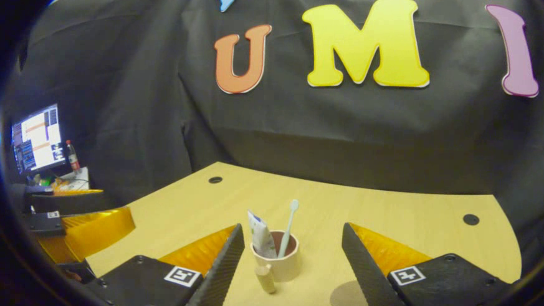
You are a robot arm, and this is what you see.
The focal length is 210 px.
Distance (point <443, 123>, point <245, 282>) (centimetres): 61.5
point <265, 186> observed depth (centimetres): 63.6
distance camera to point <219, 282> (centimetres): 8.7
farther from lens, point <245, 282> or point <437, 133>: point <437, 133>
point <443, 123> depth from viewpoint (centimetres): 37.8
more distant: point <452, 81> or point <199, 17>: point <199, 17>
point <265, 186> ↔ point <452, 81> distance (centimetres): 65.8
